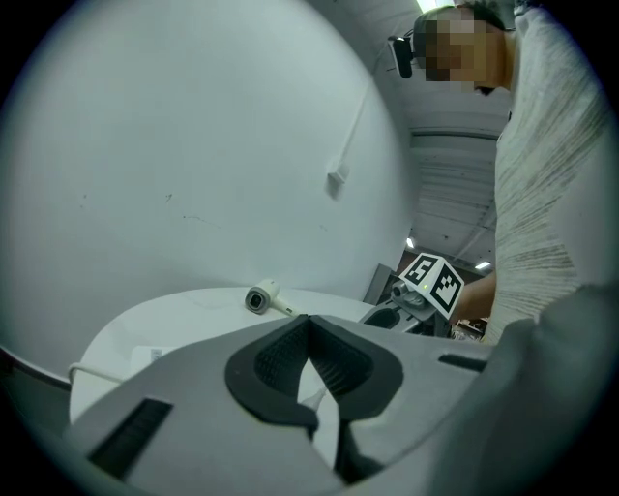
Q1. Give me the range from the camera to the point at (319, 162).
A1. 56 cm

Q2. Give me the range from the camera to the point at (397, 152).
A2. 106 cm

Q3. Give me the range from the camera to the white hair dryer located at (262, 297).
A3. 36 cm

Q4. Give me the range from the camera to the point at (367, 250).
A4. 110 cm

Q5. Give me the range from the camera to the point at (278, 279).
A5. 59 cm

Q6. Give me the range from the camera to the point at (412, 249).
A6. 398 cm

